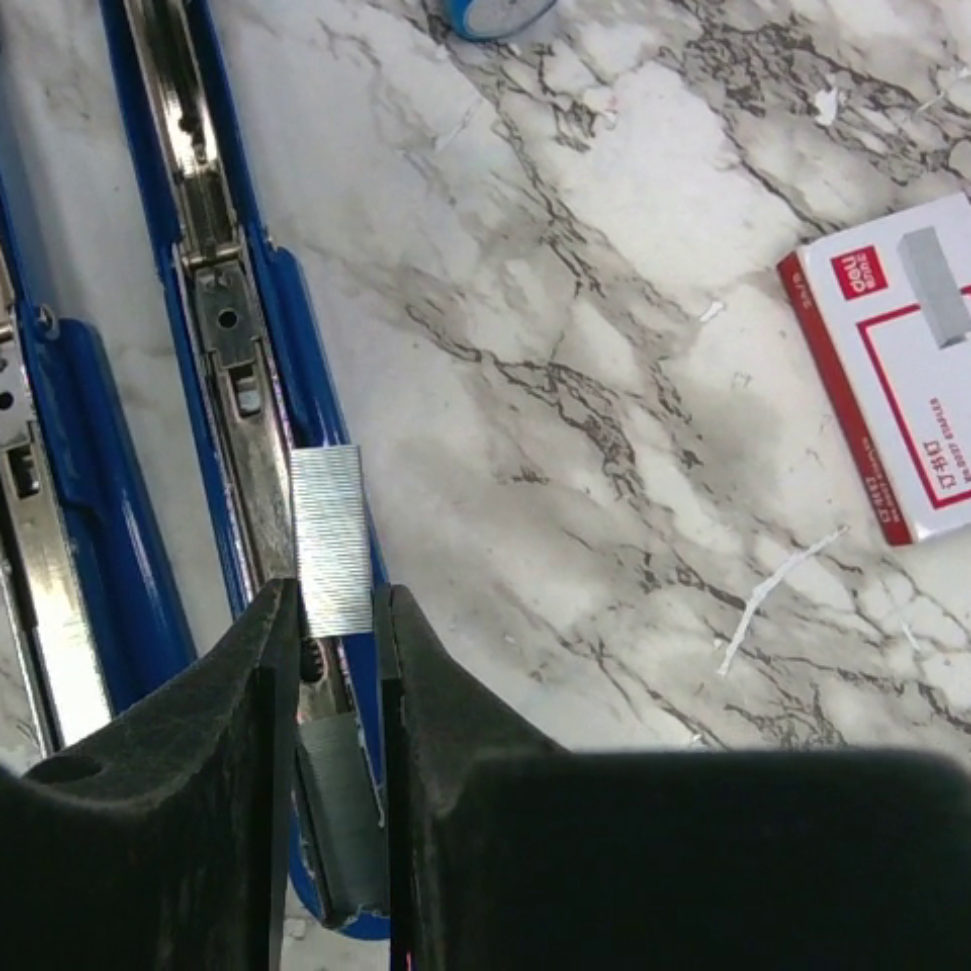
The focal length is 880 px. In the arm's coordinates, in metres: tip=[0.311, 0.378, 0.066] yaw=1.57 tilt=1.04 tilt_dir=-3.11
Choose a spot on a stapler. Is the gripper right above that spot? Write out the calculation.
Stapler: pixel (102, 488)
Where the gripper would land: (344, 602)
Error right in the picture ≈ -0.057 m
Error up in the picture ≈ 0.027 m
Picture right, in the arm's axes = (cos(yaw), sin(yaw)) = (cos(1.57), sin(1.57)) = (0.001, 1.000)
Picture up, in the arm's axes = (-sin(yaw), cos(yaw)) = (-1.000, 0.001)
Move = error right × picture right + error up × picture up = -0.057 × (0.001, 1.000) + 0.027 × (-1.000, 0.001) = (-0.027, -0.057) m
Goal = tip + move = (0.311, 0.378) + (-0.027, -0.057) = (0.284, 0.321) m
Distance to move = √((-0.027)² + (-0.057)²) = 0.063 m
Lined up (within 0.02 m)? 0.063 ≥ 0.02, so no
